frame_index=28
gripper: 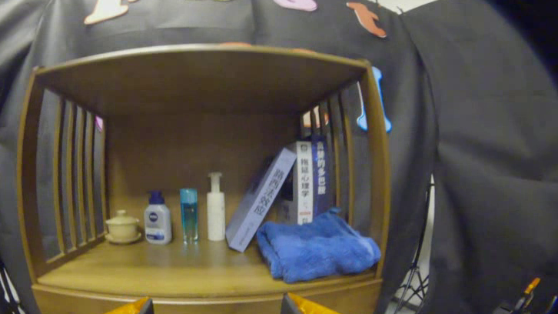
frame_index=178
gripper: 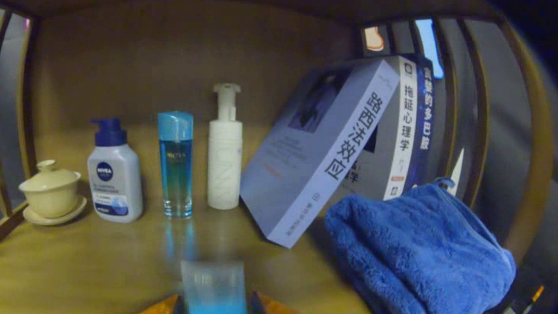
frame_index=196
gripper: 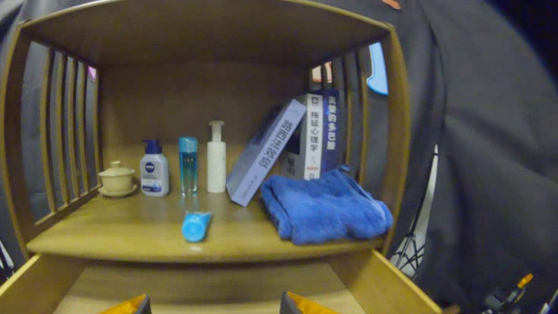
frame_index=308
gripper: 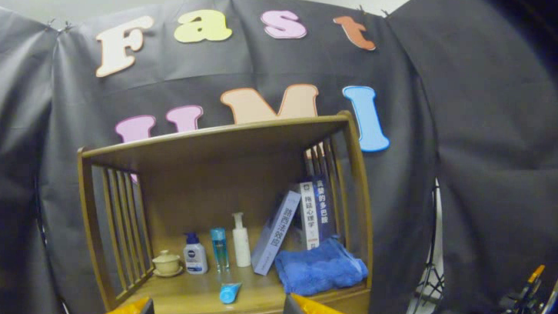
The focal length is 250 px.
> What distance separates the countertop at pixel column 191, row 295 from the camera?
46.2cm.
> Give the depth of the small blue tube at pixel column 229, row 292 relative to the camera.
41.8cm.
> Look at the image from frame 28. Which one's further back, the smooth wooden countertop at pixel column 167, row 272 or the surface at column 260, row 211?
The surface at column 260, row 211.
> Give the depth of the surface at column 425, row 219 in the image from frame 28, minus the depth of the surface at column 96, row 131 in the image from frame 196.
49.3cm.
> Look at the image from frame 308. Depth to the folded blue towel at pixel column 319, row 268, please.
45.6cm.
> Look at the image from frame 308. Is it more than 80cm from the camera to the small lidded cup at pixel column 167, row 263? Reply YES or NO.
NO.
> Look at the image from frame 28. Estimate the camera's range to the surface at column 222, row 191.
64.2cm.
